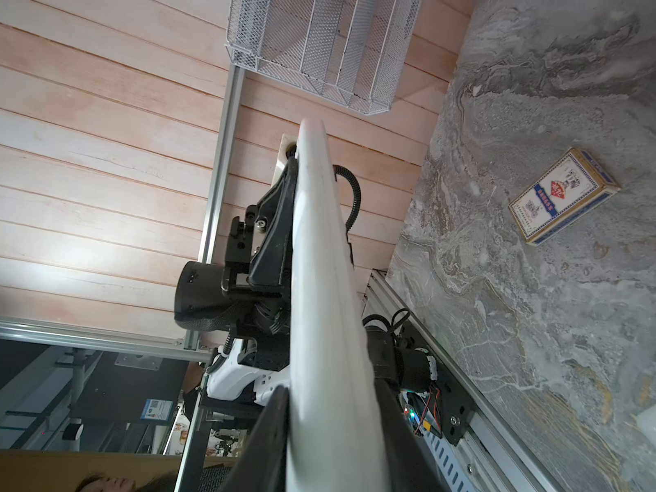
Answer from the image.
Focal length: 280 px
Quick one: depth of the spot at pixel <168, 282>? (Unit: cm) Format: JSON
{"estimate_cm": 66.1}
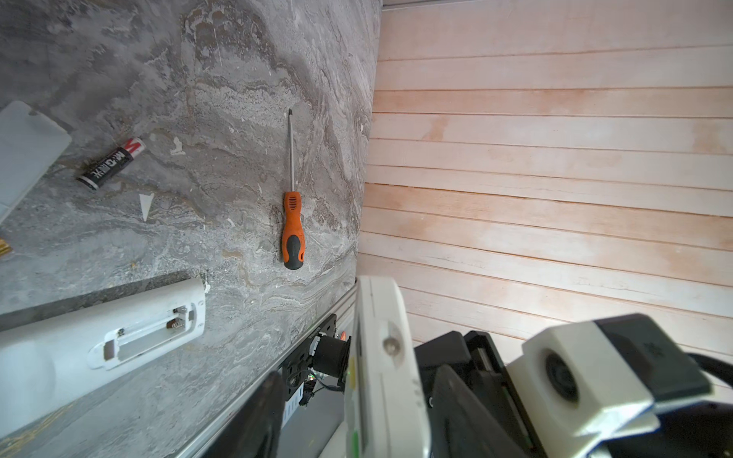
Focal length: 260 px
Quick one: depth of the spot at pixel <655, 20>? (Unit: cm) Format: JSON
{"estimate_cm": 52.9}
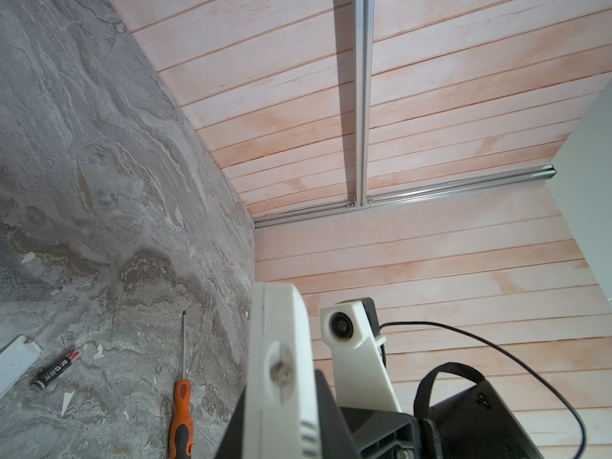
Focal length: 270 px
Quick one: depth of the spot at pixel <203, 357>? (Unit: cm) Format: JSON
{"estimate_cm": 48.4}
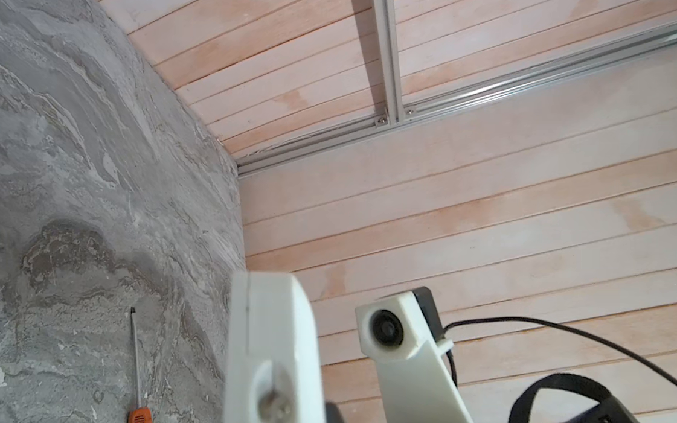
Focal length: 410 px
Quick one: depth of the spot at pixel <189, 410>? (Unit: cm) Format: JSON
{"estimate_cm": 50.7}
